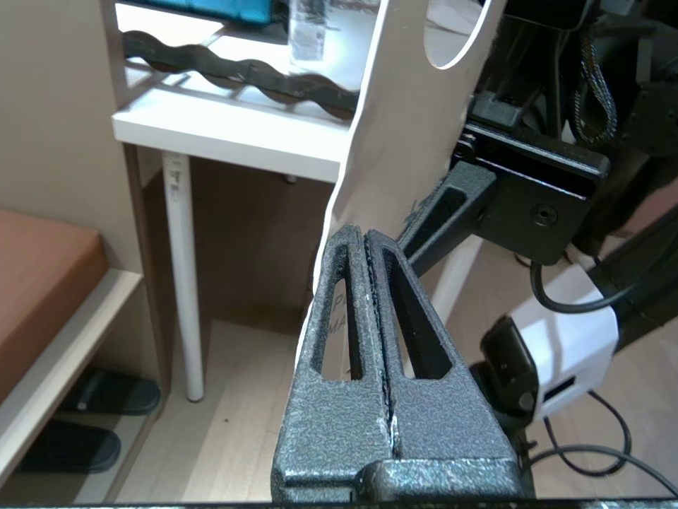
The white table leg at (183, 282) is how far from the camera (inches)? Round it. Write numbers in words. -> thirty-two inches
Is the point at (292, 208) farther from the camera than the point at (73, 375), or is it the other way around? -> the point at (292, 208)
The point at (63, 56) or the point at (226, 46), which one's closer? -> the point at (63, 56)
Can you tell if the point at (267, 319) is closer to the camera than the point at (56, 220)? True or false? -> false
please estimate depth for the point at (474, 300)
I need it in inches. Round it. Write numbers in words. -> fifty-nine inches
